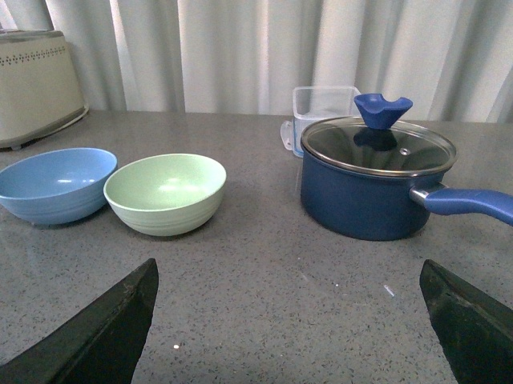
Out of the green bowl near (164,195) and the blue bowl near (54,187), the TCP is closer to the green bowl.
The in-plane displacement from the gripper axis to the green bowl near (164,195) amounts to 13.1 cm left and 14.1 cm down.
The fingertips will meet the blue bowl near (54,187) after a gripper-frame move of 28.4 cm left, 13.6 cm down and 30.1 cm forward.
